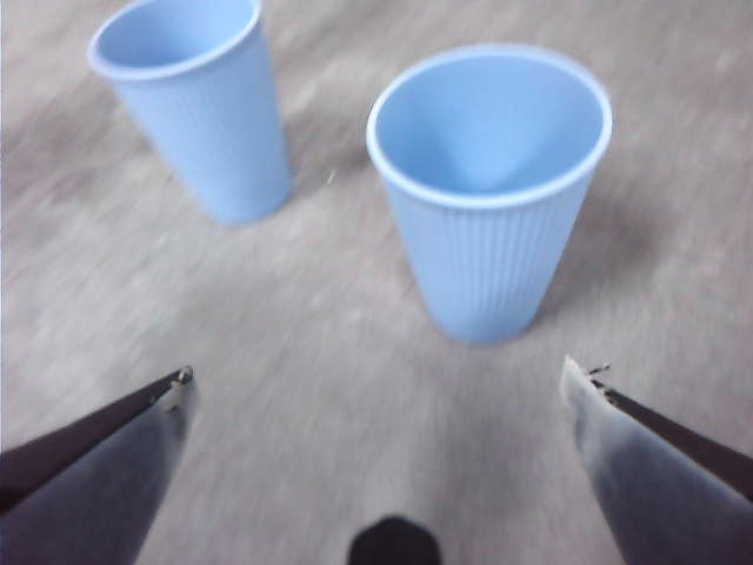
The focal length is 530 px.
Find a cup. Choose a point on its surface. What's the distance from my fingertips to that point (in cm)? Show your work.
Where the fingertips would meet: pixel (385, 382), depth ≈ 13.4 cm
Cup: pixel (487, 138), depth ≈ 23.2 cm
Forward = object depth − fingertip depth = 23.2 − 13.4 = 9.8 cm
Right of the fingertips ≈ 4.5 cm
Down from the fingertips ≈ -8.8 cm
Distance = √(forward² + right² + down²) = √(9.8² + 4.5² + (-8.8)²) = 13.9 cm
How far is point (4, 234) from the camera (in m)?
0.346
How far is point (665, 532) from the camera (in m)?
0.096
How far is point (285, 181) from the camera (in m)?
0.320
